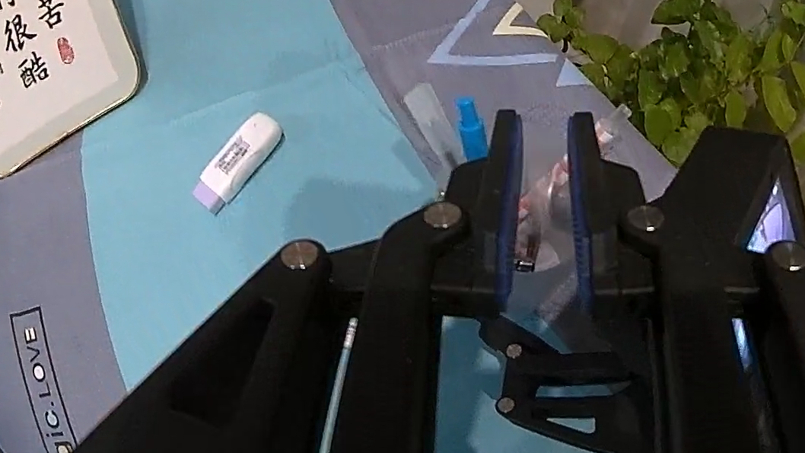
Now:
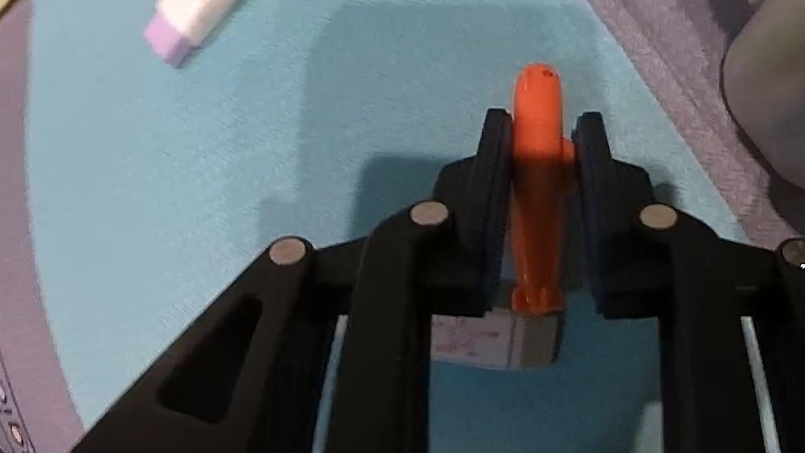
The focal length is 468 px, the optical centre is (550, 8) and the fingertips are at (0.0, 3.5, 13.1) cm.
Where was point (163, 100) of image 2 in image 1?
[209, 233]
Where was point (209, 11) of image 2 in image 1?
[234, 185]
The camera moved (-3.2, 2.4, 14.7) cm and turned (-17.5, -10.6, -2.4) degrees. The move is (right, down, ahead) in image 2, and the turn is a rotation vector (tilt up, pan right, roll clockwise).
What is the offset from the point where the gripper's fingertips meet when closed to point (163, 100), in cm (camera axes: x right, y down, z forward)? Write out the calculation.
Same point in image 1: (209, 233)
Lens distortion: too large to triangulate
Depth by eye ≈ 12.0 cm
Right of the camera ≈ -13.6 cm
Down from the camera ≈ 3.3 cm
From the fingertips = (right, down, depth) − fingertips = (-13.6, 3.3, 12.0) − (0.0, 3.5, 13.1) = (-13.6, -0.2, -1.1) cm
Between the fingers? no
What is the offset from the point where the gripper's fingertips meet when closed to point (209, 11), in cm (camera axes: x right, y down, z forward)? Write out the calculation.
Same point in image 1: (234, 185)
Lens distortion: too large to triangulate
Depth by eye ≈ 13.1 cm
Right of the camera ≈ -11.9 cm
Down from the camera ≈ 0.1 cm
From the fingertips = (right, down, depth) − fingertips = (-11.9, 0.1, 13.1) − (0.0, 3.5, 13.1) = (-11.9, -3.4, 0.0) cm
Between the fingers? no
